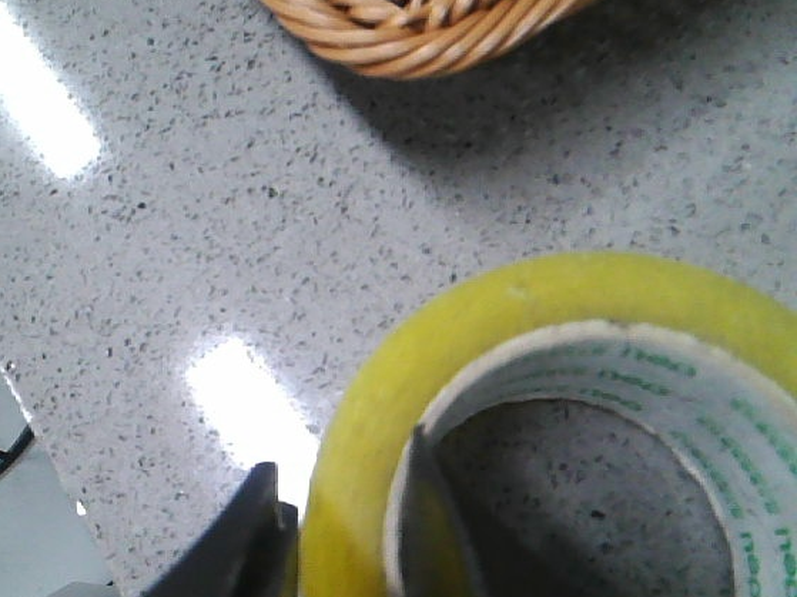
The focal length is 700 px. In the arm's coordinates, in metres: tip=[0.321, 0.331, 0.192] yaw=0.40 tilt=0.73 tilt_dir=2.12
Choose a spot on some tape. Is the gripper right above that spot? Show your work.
Tape: at (669, 344)
Where the gripper would land: (354, 509)
Error right in the picture ≈ 0.054 m
Error up in the picture ≈ 0.026 m
Picture right, in the arm's axes = (cos(yaw), sin(yaw)) = (cos(0.40), sin(0.40)) = (0.921, 0.389)
Picture up, in the arm's axes = (-sin(yaw), cos(yaw)) = (-0.389, 0.921)
Move = error right × picture right + error up × picture up = 0.054 × (0.921, 0.389) + 0.026 × (-0.389, 0.921) = (0.040, 0.045) m
Goal = tip + move = (0.321, 0.331) + (0.040, 0.045) = (0.361, 0.376) m
Length of the move = √(0.040² + 0.045²) = 0.060 m
Lined up (within 0.02 m)? 0.060 ≥ 0.02, so no
